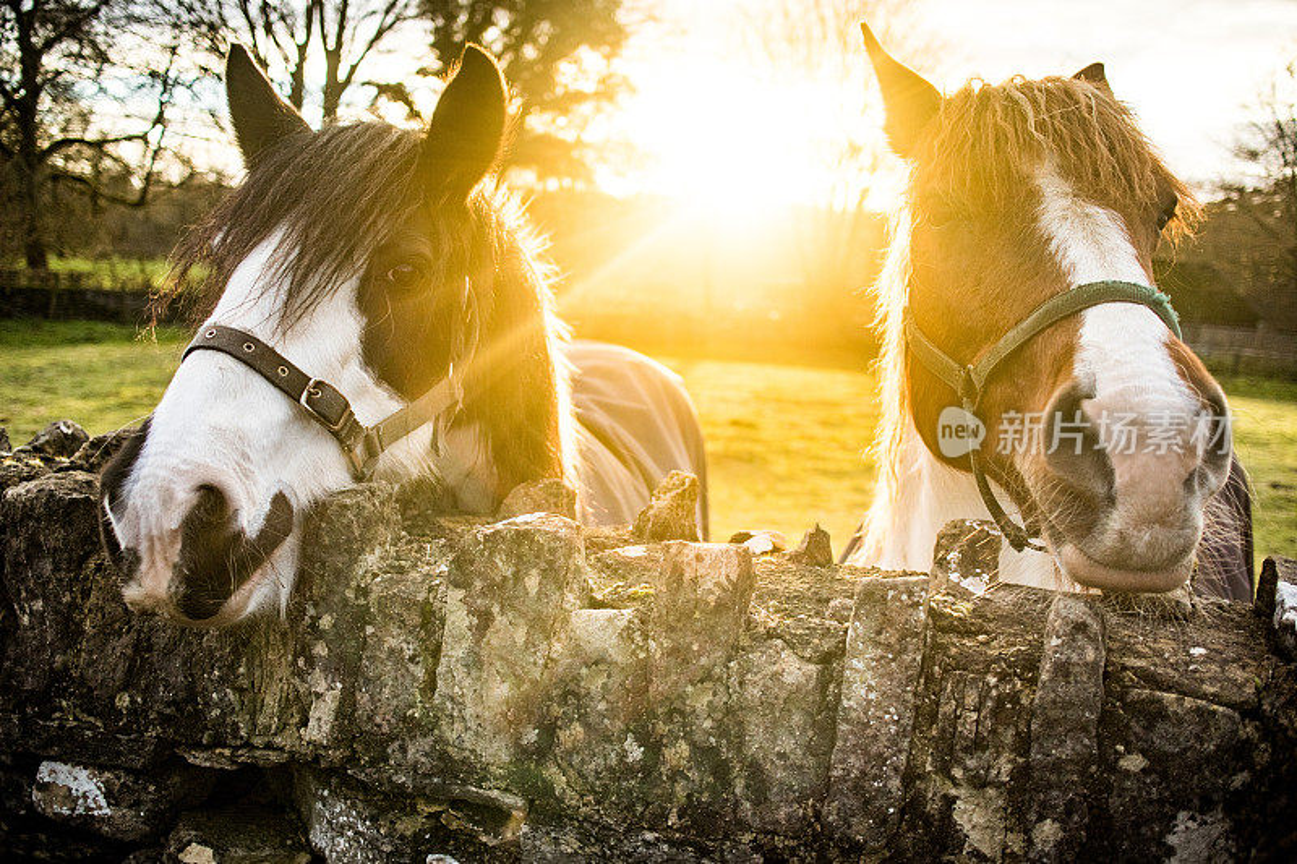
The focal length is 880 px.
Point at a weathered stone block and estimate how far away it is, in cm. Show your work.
Position in the image: (697, 675)
Endpoints: (691, 824), (701, 545)
Size in pixels = √((701 - 691)² + (824 - 545)²) = 279 px
Real size ≈ 36.0 cm
Distance = focal length × real size / size in pixels = 880 × 36.0 / 279 = 113.5 cm
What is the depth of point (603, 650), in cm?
115.8
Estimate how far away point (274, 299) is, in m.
1.59
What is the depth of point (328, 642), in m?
1.25
